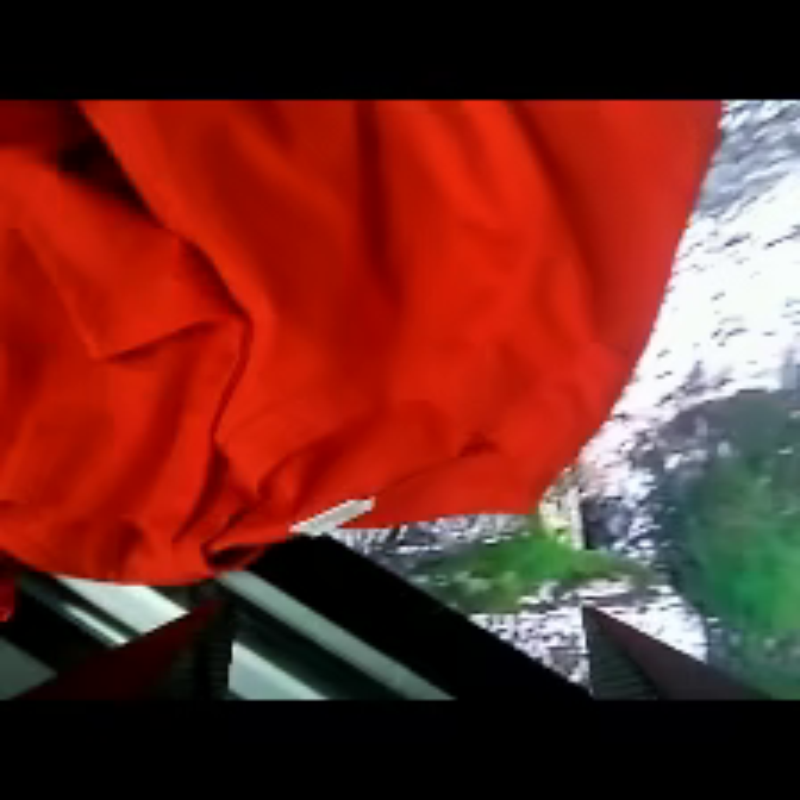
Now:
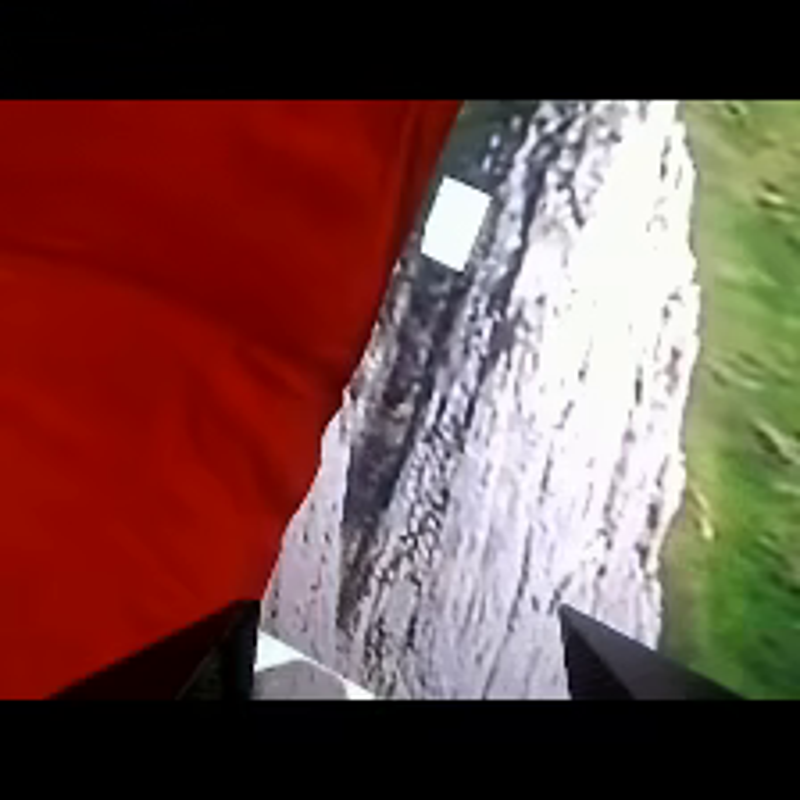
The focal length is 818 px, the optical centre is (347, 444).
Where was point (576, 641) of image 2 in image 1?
on the gripper
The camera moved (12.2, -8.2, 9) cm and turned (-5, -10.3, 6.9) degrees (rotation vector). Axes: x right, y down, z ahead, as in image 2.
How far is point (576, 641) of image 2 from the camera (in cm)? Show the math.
Same point in image 1: it moves with the camera, so can't triangulate
Estimated depth ≈ 14.8 cm
